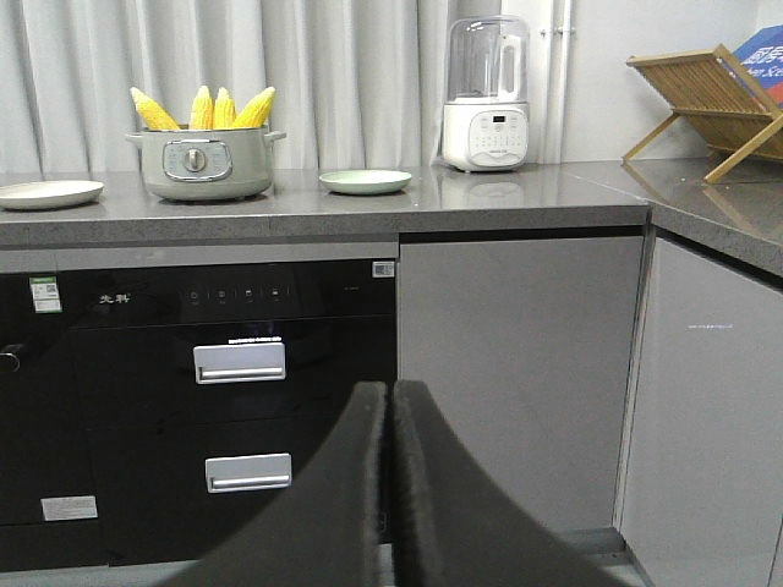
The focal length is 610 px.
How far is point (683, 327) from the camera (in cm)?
101.1
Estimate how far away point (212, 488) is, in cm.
119.4
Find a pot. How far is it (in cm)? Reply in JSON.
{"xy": [191, 165], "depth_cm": 107.3}
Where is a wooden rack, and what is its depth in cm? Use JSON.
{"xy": [707, 88], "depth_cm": 134.5}
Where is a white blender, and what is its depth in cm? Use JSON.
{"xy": [485, 109], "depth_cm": 142.2}
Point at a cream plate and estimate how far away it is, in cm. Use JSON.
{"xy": [39, 195], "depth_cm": 116.6}
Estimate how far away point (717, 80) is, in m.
1.277
